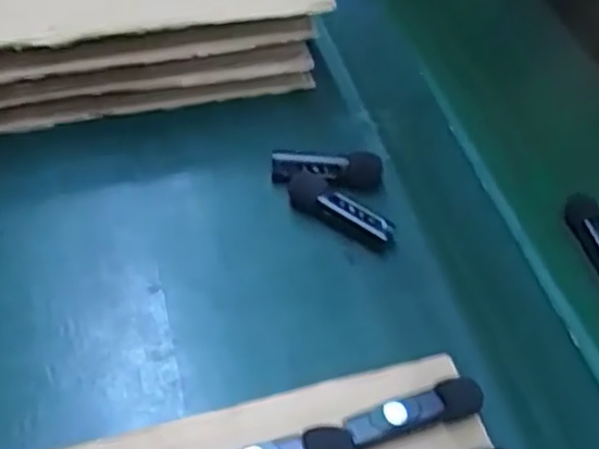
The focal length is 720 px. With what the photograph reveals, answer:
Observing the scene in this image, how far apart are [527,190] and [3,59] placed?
489 mm

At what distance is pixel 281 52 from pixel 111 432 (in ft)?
0.814

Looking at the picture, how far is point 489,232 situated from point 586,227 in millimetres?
56

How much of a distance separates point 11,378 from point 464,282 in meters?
0.240

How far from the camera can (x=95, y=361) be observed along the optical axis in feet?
1.143

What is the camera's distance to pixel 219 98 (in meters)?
0.459

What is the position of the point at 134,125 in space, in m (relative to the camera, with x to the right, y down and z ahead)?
(-0.104, -0.062, 0.449)

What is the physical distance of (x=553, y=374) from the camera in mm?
380

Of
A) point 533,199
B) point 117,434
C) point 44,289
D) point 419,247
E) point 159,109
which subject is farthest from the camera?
point 533,199

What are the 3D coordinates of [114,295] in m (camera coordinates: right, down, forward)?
(-0.094, 0.036, 0.367)

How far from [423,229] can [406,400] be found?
0.122 m

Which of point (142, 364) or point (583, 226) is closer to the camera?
point (142, 364)

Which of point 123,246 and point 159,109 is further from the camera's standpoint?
point 159,109

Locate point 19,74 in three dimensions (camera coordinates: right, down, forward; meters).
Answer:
(-0.158, -0.085, 0.404)

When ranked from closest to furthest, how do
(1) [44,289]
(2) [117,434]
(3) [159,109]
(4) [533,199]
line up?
(2) [117,434]
(1) [44,289]
(3) [159,109]
(4) [533,199]

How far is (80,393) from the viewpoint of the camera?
1.125 feet

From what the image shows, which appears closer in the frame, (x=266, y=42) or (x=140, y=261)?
(x=140, y=261)

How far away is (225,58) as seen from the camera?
0.440 meters

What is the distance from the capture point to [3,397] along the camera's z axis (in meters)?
0.336

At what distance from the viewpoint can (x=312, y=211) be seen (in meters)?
0.408

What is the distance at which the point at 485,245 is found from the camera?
1.378 ft

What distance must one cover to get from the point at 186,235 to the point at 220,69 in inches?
4.45

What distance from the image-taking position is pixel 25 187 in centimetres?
41.3
